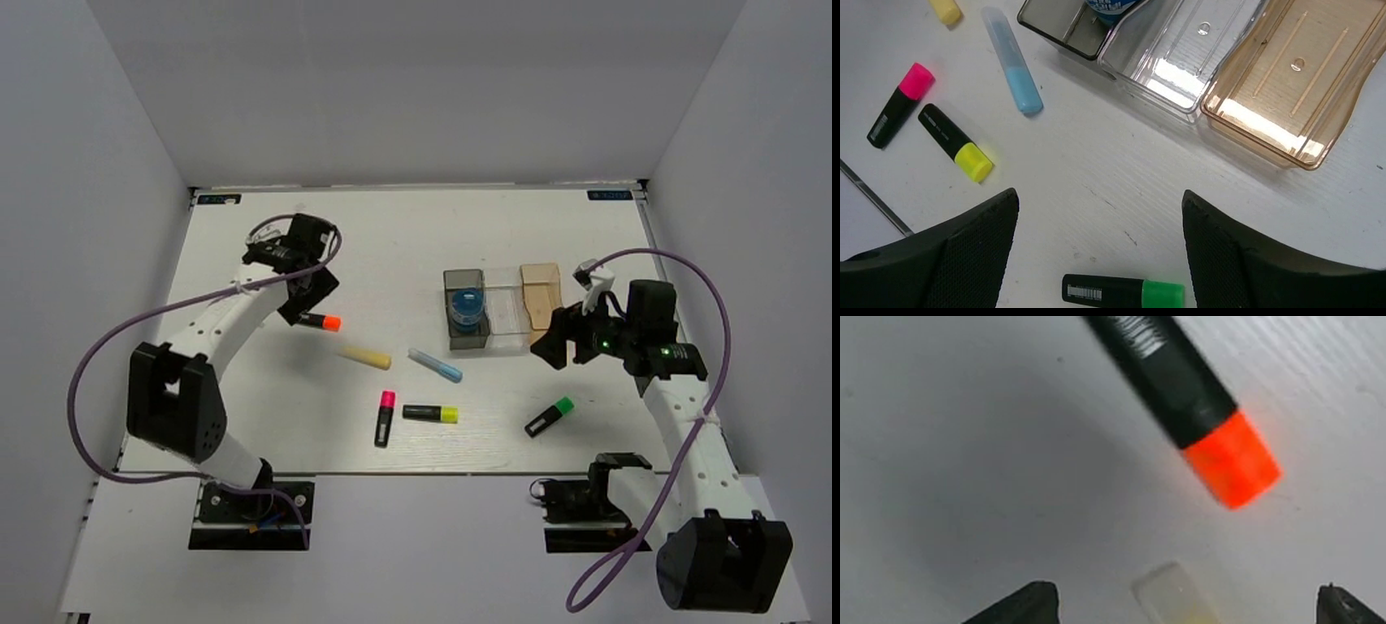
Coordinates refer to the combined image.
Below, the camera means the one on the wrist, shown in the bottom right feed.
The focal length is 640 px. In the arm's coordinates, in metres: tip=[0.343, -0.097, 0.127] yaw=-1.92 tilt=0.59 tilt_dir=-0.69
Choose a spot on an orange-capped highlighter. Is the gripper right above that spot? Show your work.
Orange-capped highlighter: pixel (1171, 375)
Spot straight below the gripper: (1132, 475)
Offset right in the picture ≈ 0.013 m
Offset up in the picture ≈ 0.041 m
Picture right, in the arm's axes = (cos(yaw), sin(yaw)) = (cos(-1.92), sin(-1.92)) = (-0.342, -0.940)
Picture up, in the arm's axes = (-sin(yaw), cos(yaw)) = (0.940, -0.342)
Move = offset right × picture right + offset up × picture up = 0.013 × (-0.342, -0.940) + 0.041 × (0.940, -0.342) = (0.034, -0.026) m
Goal = tip + move = (0.343, -0.097) + (0.034, -0.026) = (0.377, -0.123) m
Length of the move = √(0.034² + (-0.026)²) = 0.043 m
Lined up (within 0.02 m)? 0.043 ≥ 0.02, so no
